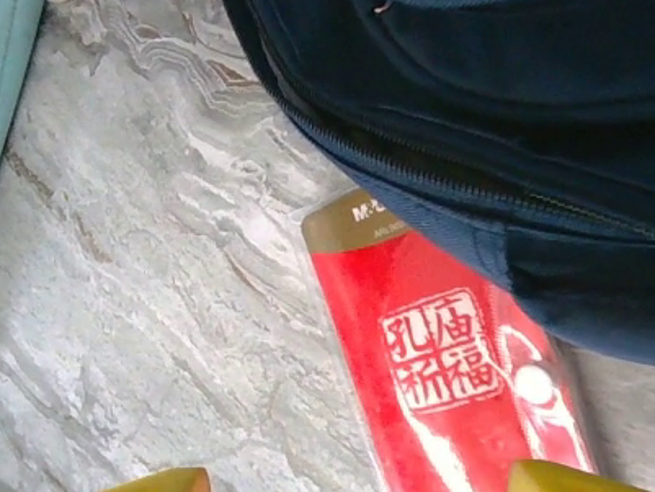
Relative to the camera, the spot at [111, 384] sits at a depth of 12.6 inches.
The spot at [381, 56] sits 6.7 inches from the camera.
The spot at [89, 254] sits 12.6 inches from the camera.
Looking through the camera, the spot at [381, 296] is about 8.6 inches away.
